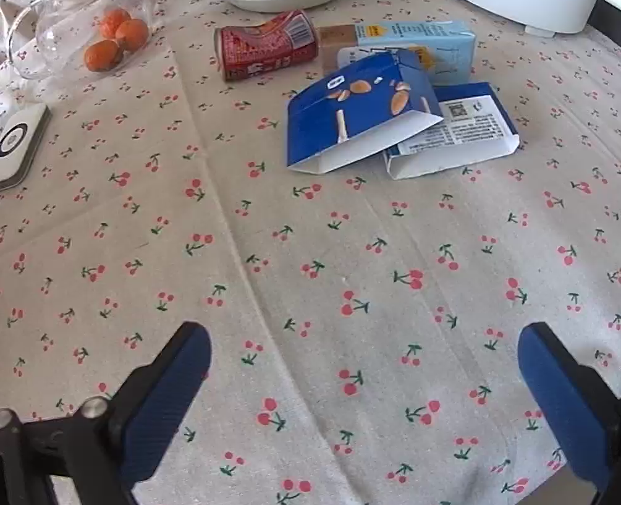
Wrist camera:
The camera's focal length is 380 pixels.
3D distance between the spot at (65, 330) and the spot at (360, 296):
18.8 centimeters
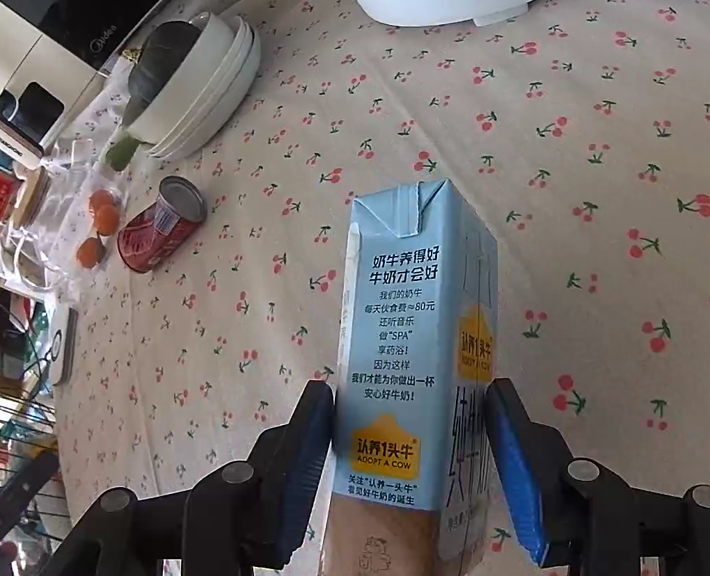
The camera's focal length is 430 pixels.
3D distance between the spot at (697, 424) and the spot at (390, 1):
31.7 centimeters
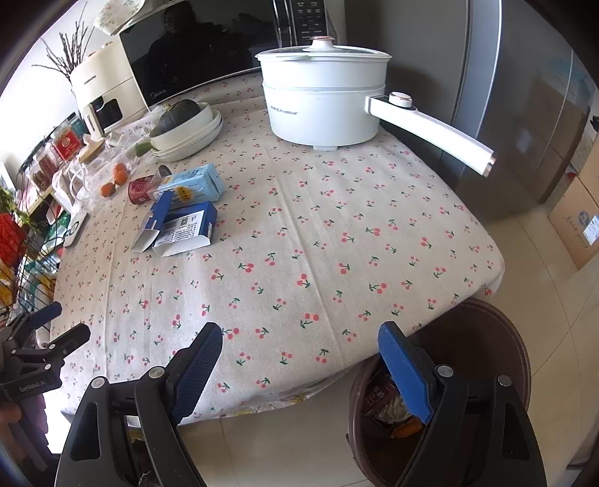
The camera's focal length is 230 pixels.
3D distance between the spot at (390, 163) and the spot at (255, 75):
40.4 centimeters
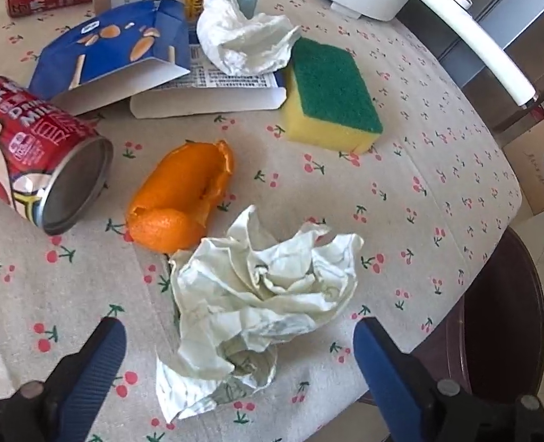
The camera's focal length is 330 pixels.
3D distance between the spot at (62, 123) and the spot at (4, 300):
8.8 centimeters
